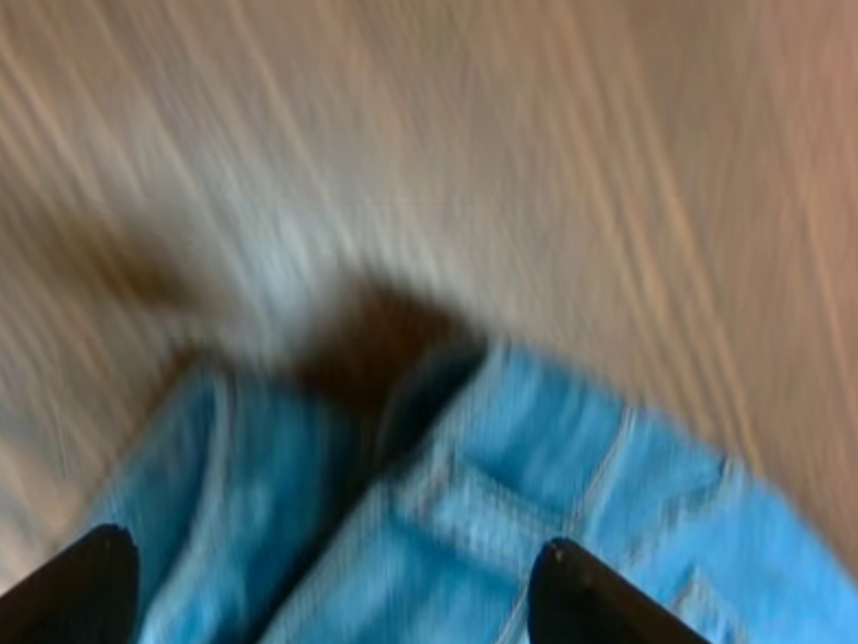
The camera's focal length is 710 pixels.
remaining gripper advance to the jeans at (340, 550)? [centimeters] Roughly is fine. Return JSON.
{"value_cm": 6}
